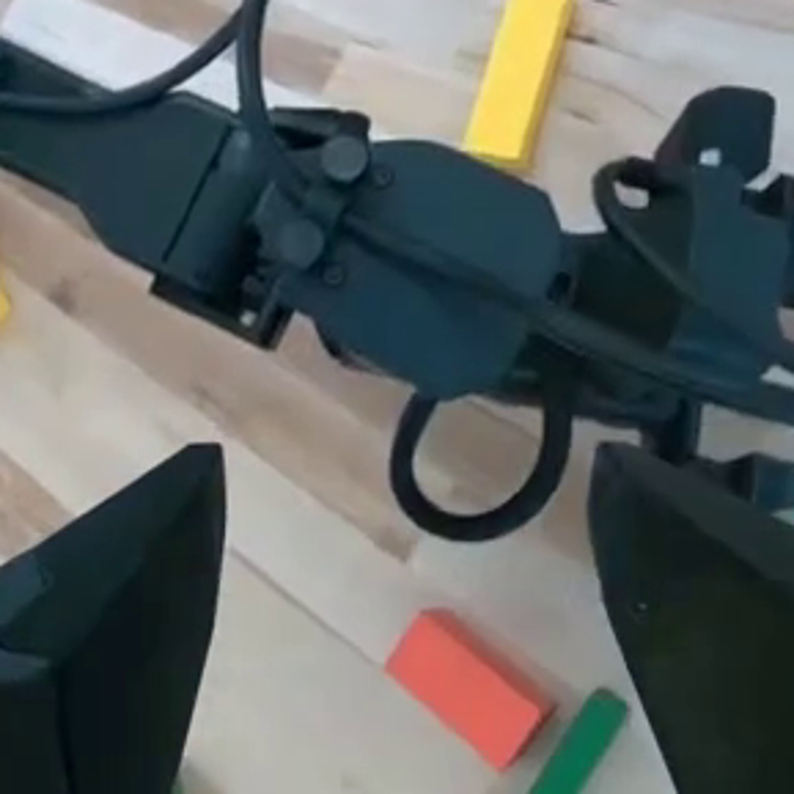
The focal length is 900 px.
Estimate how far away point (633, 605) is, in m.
0.094
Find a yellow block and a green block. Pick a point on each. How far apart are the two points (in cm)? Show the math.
Yellow block: pixel (534, 20), depth ≈ 42.6 cm
Green block: pixel (559, 784), depth ≈ 33.4 cm
Offset in the image plane ≈ 32.0 cm
Depth offset = 42.6 − 33.4 = 9.2 cm
Total distance = √(offset in the image plane² + depth offset²) = √(32.0² + 9.2²) = 33.3 cm
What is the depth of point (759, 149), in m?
0.309
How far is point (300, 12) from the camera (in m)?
0.506
